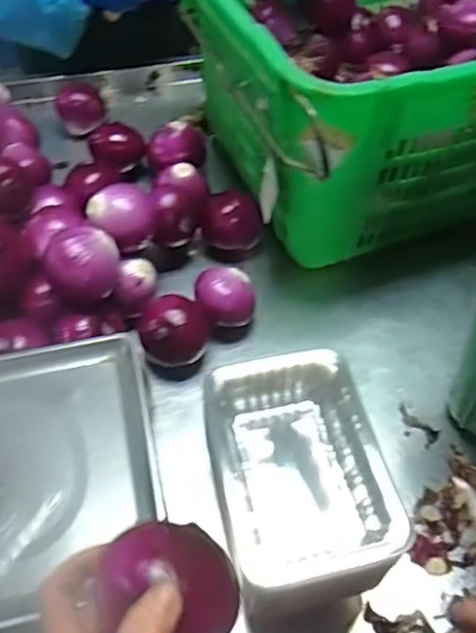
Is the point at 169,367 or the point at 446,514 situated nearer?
the point at 446,514

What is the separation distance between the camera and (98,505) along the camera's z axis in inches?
20.17

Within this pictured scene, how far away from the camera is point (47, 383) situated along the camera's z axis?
57.1 centimetres

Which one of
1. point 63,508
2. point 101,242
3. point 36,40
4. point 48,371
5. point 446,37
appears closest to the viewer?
point 63,508

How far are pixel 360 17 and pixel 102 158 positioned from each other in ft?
1.388

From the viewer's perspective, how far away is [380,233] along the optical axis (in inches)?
29.95

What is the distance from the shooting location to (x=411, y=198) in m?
0.722

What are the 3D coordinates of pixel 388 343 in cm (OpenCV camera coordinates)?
(18.0, 3.2, 74.0)

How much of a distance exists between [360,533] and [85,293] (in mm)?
360

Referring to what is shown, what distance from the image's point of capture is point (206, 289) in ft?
2.296

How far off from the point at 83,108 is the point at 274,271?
1.277 ft

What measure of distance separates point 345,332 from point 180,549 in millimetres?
441

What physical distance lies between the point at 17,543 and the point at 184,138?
566mm

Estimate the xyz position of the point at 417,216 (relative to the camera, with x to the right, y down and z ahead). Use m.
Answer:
(0.218, -0.122, 0.747)

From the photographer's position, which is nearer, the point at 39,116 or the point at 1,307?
the point at 1,307

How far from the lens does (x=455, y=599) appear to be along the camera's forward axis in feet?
1.878

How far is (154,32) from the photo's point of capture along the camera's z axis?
103.4 cm

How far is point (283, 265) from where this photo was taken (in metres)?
0.812

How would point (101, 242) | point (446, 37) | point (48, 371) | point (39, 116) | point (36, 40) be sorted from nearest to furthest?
point (48, 371), point (101, 242), point (446, 37), point (36, 40), point (39, 116)

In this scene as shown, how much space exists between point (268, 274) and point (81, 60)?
54.1 cm

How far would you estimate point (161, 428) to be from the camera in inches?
26.65

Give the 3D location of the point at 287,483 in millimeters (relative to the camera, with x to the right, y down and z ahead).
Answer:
(42, 142, 526)

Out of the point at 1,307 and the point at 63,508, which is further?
the point at 1,307
